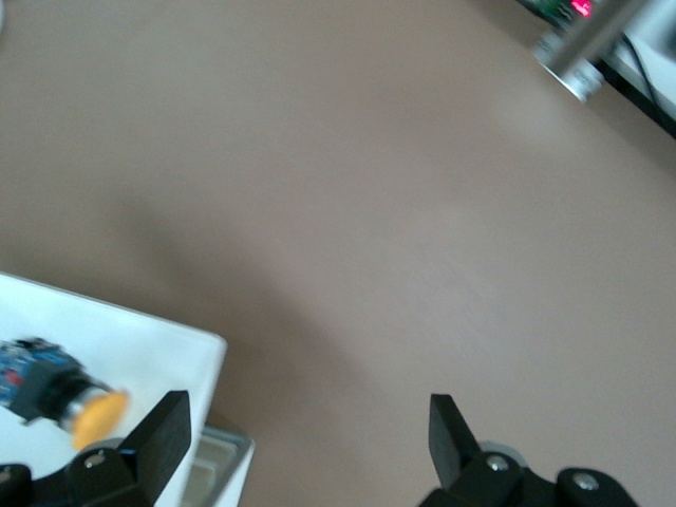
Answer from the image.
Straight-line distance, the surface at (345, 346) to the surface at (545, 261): 25.6 centimeters.
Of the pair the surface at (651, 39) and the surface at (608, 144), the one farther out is the surface at (608, 144).
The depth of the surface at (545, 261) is 47.9 centimeters.
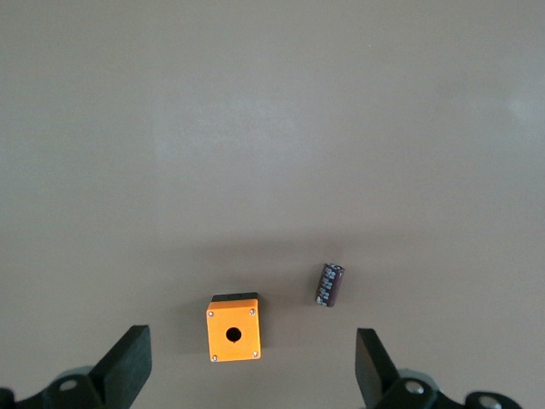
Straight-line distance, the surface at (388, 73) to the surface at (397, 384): 51.3 centimeters.
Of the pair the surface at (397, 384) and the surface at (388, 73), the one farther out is the surface at (388, 73).
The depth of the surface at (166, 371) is 56.2 centimeters.
